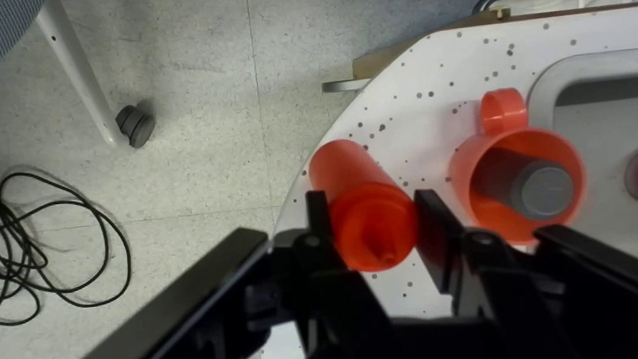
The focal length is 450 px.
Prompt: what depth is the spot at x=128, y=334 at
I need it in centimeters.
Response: 8.2 cm

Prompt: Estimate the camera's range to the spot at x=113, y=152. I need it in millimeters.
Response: 801 mm

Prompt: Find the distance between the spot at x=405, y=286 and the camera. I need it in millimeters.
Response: 265 mm

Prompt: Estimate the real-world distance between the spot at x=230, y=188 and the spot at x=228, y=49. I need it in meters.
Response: 0.250 m

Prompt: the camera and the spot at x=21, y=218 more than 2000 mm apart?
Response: Nope

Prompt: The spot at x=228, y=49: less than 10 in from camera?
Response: Nope

